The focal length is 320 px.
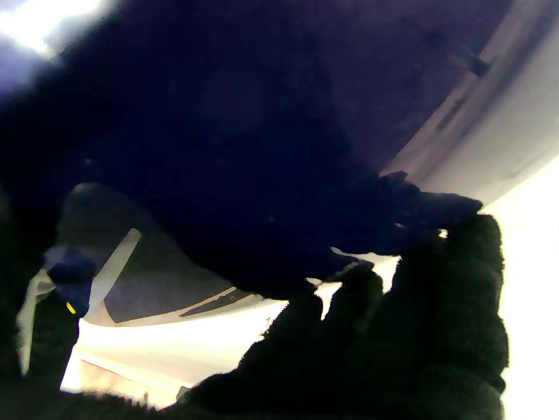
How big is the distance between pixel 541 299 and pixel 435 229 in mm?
114

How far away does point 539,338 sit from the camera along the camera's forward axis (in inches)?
7.27

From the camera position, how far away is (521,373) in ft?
0.703

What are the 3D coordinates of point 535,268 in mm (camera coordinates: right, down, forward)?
(115, 26, 151)

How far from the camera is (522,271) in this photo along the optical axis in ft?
0.502

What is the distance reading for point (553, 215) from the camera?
0.129 m

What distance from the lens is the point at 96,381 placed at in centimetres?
64.4

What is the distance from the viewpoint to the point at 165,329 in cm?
35.8

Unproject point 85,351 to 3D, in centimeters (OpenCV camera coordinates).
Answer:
(-37.6, 27.3, 59.5)

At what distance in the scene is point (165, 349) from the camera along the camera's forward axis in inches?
16.30

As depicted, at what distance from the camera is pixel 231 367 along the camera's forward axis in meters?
0.382

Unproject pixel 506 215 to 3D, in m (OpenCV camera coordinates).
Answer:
(0.091, 0.002, 0.135)

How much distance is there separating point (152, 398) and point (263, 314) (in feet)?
1.634

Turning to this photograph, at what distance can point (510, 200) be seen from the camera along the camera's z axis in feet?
0.425
